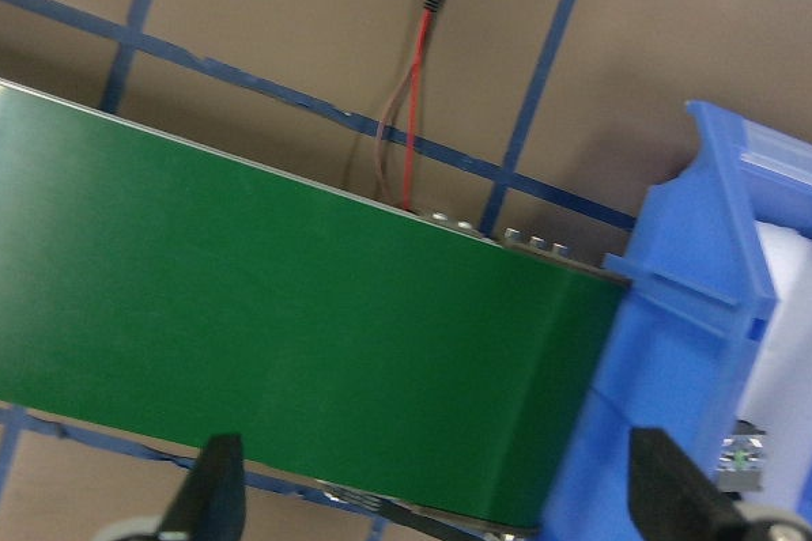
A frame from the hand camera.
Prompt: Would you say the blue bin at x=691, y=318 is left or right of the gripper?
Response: right

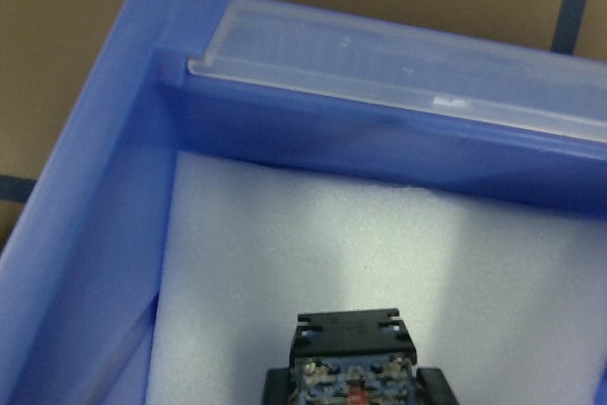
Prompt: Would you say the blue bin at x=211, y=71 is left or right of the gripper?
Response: left

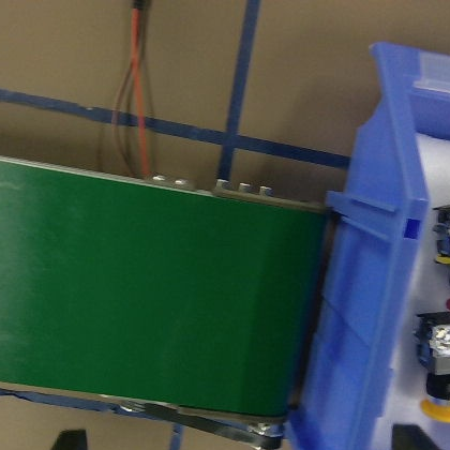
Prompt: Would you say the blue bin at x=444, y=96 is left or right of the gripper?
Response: right

